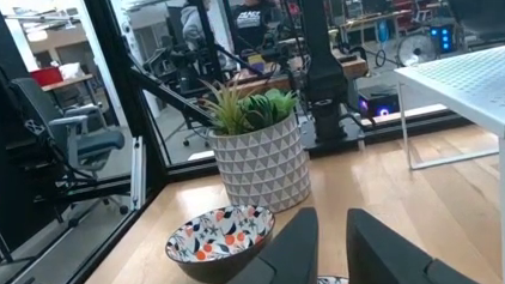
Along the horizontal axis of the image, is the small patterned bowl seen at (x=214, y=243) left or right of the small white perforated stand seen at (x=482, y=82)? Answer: left
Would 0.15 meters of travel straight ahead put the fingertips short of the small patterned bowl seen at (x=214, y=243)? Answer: yes
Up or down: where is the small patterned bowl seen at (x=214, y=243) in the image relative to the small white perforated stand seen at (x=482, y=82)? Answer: down
